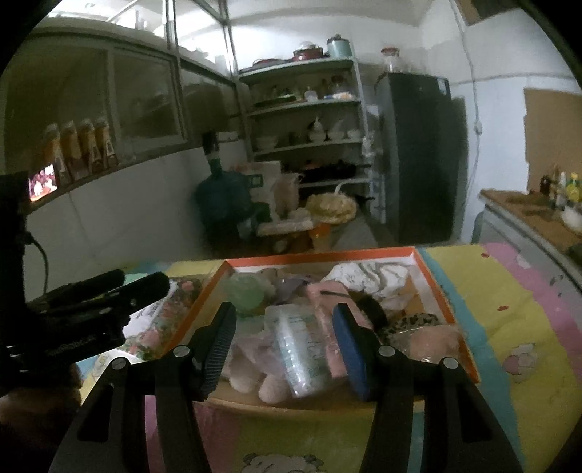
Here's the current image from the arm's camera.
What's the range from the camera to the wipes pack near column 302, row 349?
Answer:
I'd say 159 millimetres.
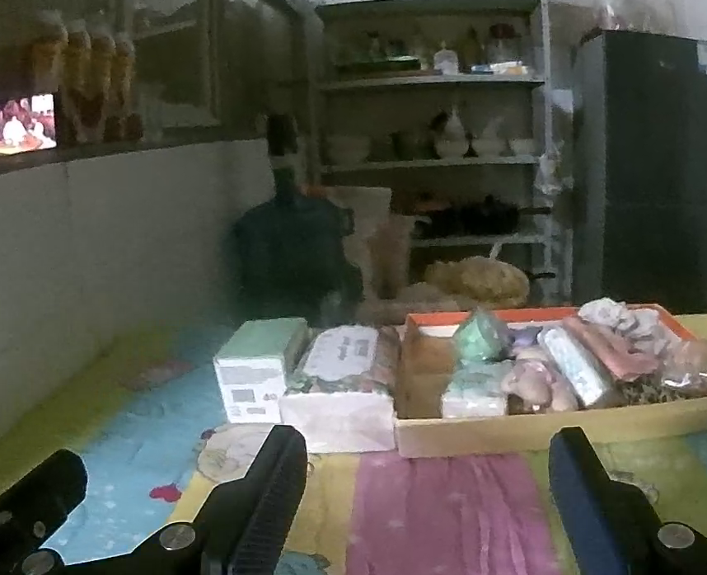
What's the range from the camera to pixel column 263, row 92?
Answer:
I'd say 1843 millimetres.
